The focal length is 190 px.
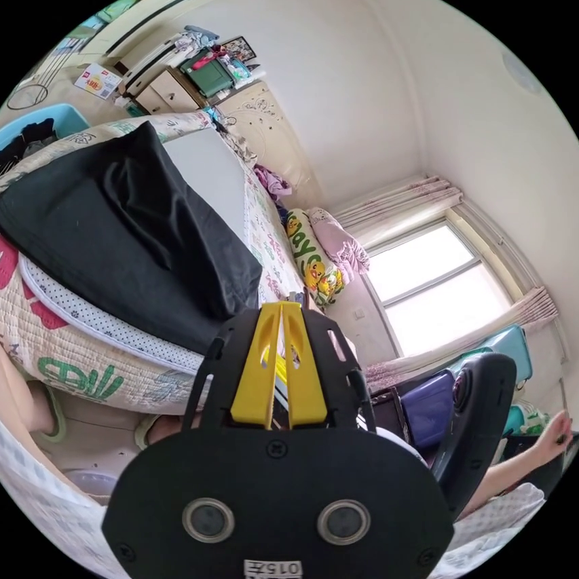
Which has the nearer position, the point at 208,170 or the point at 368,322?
the point at 208,170

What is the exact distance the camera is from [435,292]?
1697mm

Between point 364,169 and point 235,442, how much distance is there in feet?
9.614

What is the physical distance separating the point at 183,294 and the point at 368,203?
100.42 inches

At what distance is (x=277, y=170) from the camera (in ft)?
6.546

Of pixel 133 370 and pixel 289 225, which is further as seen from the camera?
pixel 289 225

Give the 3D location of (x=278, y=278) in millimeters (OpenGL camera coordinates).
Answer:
(-52, 52, -905)

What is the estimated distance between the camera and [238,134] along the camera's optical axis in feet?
4.649

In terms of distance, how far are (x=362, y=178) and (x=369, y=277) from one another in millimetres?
1428

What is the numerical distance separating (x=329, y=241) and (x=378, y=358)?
107.3cm

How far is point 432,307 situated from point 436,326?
0.203 m

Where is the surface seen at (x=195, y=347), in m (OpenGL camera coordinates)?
(-0.152, -0.092, -0.276)

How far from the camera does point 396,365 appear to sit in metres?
1.242

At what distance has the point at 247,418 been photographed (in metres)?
0.058

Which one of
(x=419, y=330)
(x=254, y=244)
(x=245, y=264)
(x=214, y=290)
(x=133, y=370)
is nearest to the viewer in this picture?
(x=133, y=370)

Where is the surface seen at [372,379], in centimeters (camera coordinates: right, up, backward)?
(63.6, -66.9, -125.4)

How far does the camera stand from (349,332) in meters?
1.723

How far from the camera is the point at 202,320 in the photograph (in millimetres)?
307

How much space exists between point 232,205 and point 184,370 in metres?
0.673

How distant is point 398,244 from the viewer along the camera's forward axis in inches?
85.73

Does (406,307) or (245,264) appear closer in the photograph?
(245,264)

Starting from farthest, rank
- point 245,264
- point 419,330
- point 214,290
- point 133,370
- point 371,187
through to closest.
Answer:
point 371,187, point 419,330, point 245,264, point 214,290, point 133,370

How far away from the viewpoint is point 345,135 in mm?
1798
